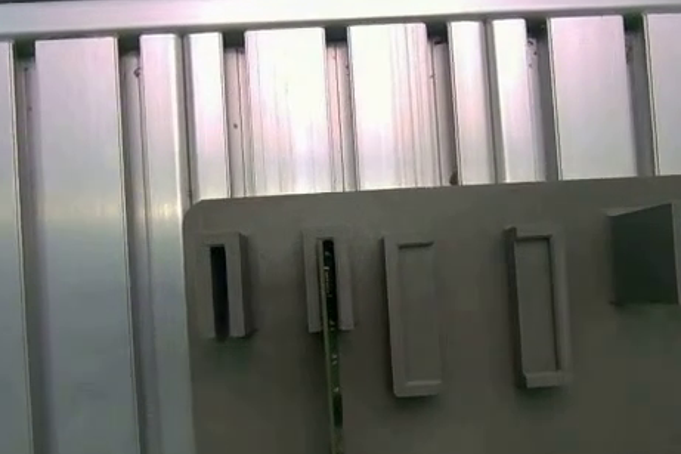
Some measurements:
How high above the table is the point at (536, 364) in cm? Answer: 1.7 cm
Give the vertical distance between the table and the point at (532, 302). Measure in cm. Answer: 1.6 cm
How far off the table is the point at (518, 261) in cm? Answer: 1.6 cm
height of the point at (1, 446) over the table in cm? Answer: 0.0 cm
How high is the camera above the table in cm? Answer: 22.4 cm
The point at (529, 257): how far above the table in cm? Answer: 1.6 cm
